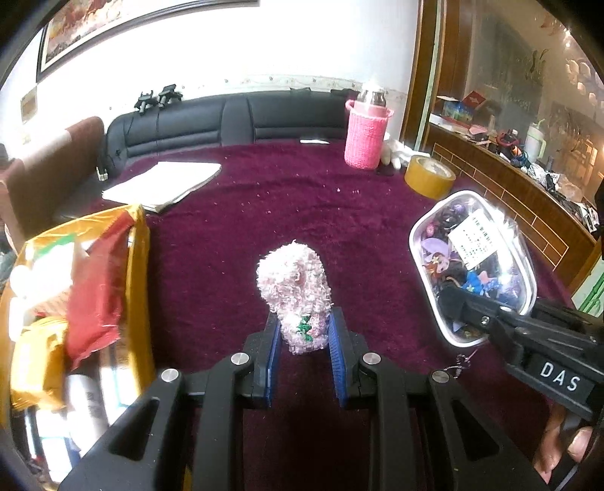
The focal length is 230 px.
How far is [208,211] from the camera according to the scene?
11.44 inches

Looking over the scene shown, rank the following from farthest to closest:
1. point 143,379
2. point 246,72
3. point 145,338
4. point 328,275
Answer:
point 246,72 → point 328,275 → point 145,338 → point 143,379

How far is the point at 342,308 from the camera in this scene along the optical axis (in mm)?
194

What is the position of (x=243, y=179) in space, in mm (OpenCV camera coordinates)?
(-100, -128, 366)

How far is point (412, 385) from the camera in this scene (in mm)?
64

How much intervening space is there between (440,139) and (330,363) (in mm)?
1340

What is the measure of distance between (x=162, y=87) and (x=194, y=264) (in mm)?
1513

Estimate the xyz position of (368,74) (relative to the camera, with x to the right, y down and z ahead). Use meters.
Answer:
(0.461, -1.275, 1.212)

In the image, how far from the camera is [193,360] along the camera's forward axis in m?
0.145

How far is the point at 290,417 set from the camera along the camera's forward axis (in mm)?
124

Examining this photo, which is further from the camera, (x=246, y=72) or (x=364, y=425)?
(x=246, y=72)

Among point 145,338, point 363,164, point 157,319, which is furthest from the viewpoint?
point 363,164

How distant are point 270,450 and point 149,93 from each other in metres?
1.644

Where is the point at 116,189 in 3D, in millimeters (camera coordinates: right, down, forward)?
(-342, -120, 308)

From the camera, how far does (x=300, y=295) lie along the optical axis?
0.334 feet

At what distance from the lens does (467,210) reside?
0.128 metres

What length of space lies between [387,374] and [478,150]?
1183mm

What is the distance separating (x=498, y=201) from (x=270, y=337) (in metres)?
1.104

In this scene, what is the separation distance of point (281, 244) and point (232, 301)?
0.089 metres

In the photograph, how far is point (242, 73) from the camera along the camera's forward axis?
1072 millimetres

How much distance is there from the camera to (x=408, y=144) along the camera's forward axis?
1.364 metres

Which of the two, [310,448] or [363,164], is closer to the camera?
[310,448]
